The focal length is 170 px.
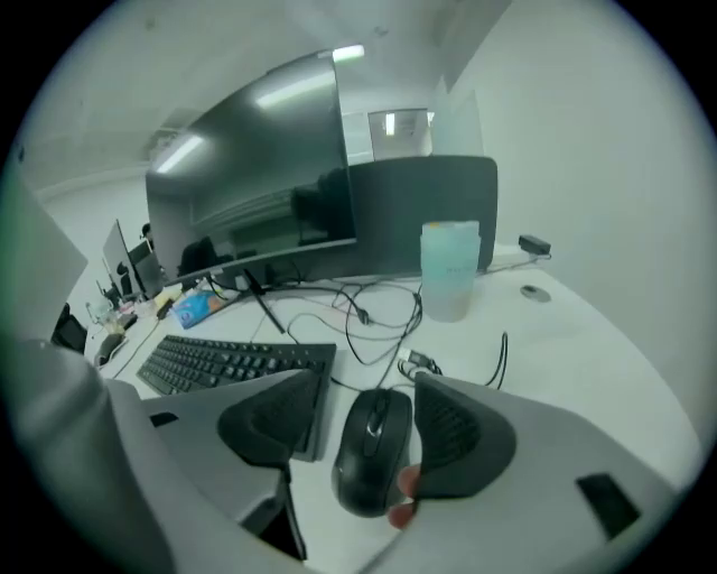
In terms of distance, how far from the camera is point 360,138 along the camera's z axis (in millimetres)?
2357
